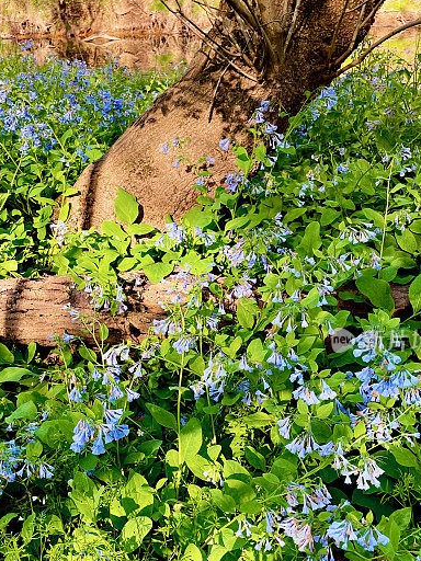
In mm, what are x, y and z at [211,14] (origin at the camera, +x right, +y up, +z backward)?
(0, 1259, -2945)

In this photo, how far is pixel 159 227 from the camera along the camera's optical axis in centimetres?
291

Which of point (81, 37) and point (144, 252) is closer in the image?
point (144, 252)

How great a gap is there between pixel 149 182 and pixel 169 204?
0.51 ft

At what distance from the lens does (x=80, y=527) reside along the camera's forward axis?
5.64 feet

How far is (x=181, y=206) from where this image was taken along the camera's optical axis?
293 cm

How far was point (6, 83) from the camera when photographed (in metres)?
3.95

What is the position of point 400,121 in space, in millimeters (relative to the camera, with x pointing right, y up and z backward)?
(1074, 893, -3466)

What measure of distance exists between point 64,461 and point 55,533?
0.23m

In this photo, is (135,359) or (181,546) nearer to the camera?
(181,546)

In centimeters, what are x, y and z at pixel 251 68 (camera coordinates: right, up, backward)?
(19, 100, -292)

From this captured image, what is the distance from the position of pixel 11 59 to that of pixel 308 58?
3.83m

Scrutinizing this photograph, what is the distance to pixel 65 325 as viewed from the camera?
2379 mm

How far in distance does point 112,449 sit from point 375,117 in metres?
2.52

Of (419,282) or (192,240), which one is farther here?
(192,240)

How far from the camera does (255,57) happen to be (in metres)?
2.91

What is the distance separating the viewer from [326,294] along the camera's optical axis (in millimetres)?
2091

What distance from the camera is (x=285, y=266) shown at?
2.11m

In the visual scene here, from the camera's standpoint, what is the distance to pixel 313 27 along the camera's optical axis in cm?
293

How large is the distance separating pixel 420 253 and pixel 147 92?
327 cm

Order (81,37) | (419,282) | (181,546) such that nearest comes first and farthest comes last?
1. (181,546)
2. (419,282)
3. (81,37)

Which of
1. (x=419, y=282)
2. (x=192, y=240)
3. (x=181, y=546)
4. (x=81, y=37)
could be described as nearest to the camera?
(x=181, y=546)

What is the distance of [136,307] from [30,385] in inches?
20.7
